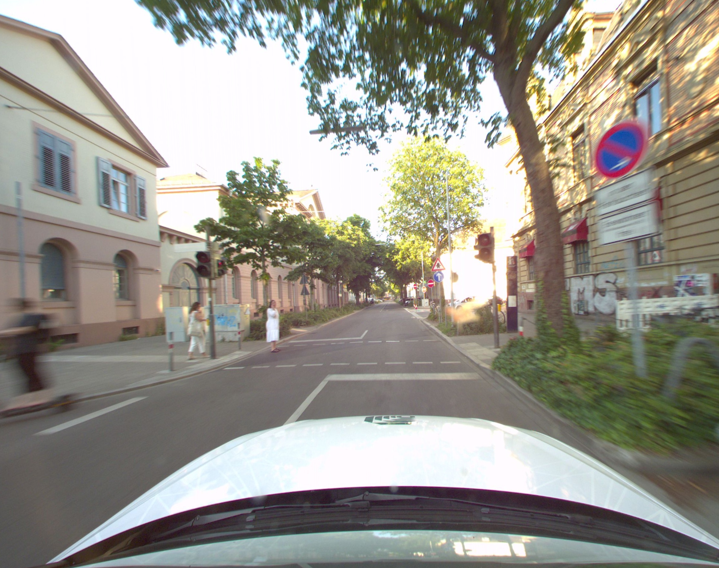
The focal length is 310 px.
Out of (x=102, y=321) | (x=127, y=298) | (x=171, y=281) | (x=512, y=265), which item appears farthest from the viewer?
(x=171, y=281)

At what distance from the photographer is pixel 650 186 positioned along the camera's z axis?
2.81 metres

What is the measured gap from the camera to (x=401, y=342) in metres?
10.9

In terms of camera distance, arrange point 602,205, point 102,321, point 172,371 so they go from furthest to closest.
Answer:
point 102,321
point 172,371
point 602,205

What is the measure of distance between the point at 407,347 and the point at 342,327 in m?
9.35

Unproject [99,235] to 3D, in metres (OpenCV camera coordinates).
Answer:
(-10.26, -1.88, 13.43)

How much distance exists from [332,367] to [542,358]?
173 inches

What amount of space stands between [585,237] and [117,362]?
55.9ft

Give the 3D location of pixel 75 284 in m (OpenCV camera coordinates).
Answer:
(-10.51, 0.07, 12.58)

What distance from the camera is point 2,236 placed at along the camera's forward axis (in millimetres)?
10317

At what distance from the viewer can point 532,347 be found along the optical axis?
16.8 ft

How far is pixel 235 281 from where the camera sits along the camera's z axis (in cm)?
2449

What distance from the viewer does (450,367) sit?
668 cm

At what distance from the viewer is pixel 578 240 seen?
43.7ft

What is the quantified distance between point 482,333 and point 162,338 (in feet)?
44.7

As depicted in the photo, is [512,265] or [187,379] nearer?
[187,379]

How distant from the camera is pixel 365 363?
7.46 m

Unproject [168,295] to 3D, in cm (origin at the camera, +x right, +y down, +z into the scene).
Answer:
(-1014, 63, 1760)

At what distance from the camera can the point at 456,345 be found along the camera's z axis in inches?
372

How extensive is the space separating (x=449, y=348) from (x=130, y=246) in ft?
47.7

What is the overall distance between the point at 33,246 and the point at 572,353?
50.6 feet

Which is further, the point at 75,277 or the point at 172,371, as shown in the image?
the point at 75,277
